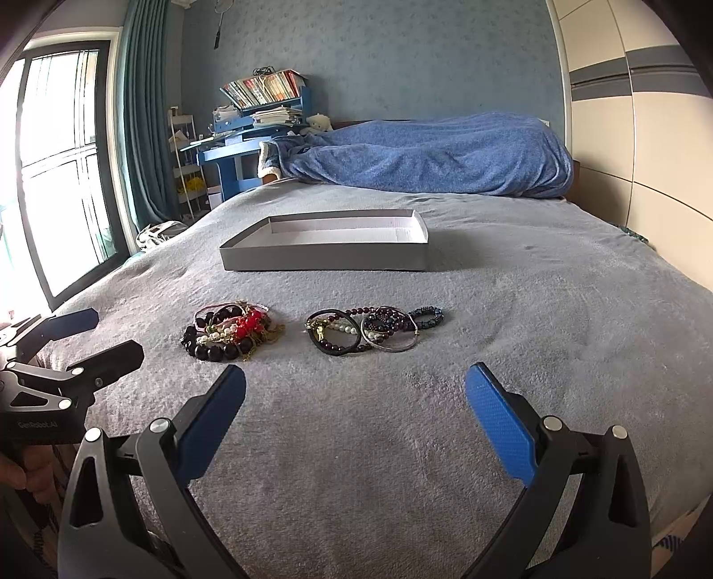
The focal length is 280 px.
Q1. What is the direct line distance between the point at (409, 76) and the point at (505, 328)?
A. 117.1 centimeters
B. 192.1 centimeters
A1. B

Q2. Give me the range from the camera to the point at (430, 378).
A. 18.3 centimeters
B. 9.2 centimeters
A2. A

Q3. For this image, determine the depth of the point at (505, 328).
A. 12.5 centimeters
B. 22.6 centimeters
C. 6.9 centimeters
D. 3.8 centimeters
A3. B

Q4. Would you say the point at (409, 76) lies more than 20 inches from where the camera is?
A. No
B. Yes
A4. B

